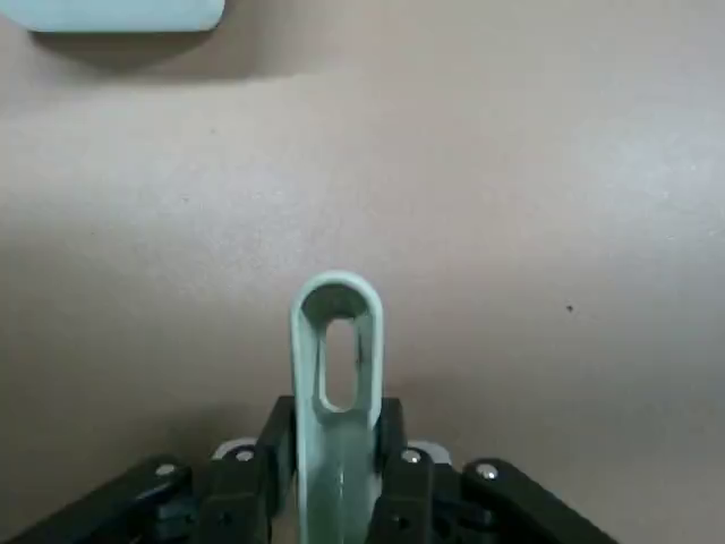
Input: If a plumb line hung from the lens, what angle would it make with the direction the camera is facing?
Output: 13 deg
